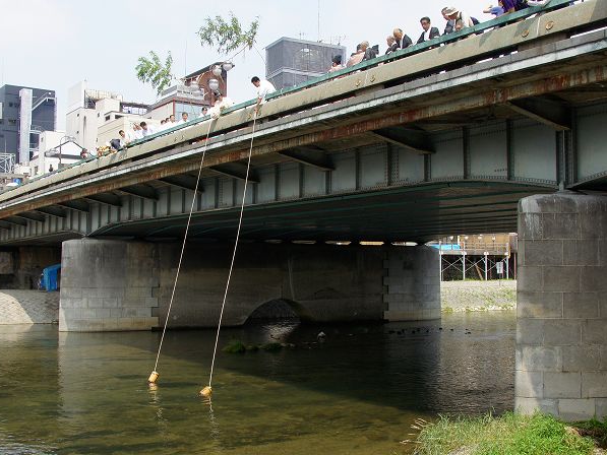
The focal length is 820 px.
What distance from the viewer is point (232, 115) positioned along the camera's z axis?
25893 mm

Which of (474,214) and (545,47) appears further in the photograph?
(474,214)

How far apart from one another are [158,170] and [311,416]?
46.6 ft

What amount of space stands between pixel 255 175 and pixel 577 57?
16542 mm

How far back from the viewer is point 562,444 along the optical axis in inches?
564

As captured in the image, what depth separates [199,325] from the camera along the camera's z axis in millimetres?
44851

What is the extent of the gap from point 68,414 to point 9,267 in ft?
165

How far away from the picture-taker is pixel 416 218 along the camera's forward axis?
3506 centimetres

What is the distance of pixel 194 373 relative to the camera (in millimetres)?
27533

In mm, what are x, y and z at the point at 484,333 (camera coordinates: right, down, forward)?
(9323, 5476, 42662)

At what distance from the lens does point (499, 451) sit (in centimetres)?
1411

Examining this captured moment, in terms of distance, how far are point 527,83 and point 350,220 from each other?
20.6 meters

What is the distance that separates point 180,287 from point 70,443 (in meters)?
27.5

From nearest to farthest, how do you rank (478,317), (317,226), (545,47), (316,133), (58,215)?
1. (545,47)
2. (316,133)
3. (317,226)
4. (58,215)
5. (478,317)

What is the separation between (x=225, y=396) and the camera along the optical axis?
22847mm

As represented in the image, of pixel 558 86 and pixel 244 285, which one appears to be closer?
pixel 558 86

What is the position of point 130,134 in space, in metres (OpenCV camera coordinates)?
(-7.37, -3.97, 34.93)

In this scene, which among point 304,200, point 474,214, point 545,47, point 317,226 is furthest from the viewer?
point 317,226

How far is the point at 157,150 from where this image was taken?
31.3m

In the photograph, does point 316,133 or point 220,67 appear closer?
point 316,133

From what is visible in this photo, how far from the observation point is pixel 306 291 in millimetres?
48360

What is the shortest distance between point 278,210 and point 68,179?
1416 cm

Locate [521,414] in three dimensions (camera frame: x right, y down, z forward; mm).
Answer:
(4141, 3572, 15779)
